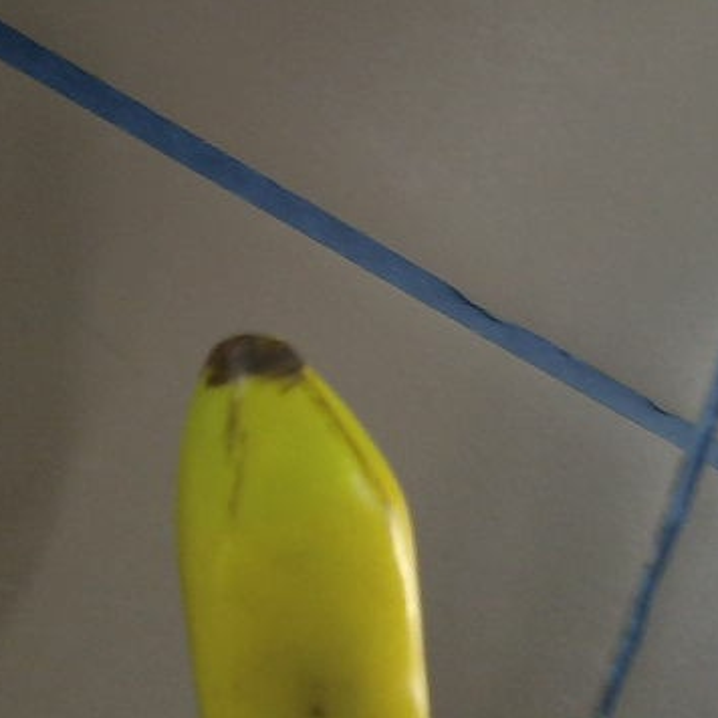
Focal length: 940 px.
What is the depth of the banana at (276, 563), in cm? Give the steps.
Physical span ≈ 4.0 cm
Opposite edges: (182, 572), (413, 552)
Span in pixels = √((413 − 182)² + (572 − 552)²) = 232 px
Depth = focal length × physical span ÷ span in pixels = 940 × 4.0 ÷ 232 = 16.2 cm
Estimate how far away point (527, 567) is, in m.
0.293
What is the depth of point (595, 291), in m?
0.303
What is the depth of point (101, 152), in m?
0.269
